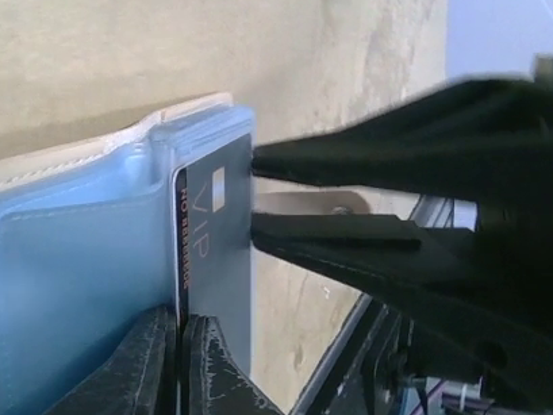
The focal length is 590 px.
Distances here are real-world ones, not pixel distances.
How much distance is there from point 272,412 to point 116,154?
2.55 inches

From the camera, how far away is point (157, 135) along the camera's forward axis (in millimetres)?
139

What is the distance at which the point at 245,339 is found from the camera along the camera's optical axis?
0.196 metres

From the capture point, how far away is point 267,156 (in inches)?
7.02

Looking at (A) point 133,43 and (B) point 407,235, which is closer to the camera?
(A) point 133,43

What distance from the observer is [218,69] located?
209 mm

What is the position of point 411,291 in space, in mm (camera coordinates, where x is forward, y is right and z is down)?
(165, 37, 23)

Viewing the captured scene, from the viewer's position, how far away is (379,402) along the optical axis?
43.6 cm

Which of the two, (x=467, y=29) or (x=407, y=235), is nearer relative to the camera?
(x=407, y=235)

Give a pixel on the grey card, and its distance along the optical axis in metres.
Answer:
(221, 266), 0.166 metres

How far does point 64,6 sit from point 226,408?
0.105 meters

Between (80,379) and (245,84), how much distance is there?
146mm

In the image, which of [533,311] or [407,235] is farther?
[407,235]

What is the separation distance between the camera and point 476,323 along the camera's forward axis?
158 mm

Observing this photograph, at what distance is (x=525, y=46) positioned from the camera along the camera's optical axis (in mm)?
671

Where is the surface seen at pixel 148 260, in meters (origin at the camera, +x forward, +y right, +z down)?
(0.127, -0.029, 0.012)

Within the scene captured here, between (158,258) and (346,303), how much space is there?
270 millimetres

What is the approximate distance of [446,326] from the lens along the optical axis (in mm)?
163
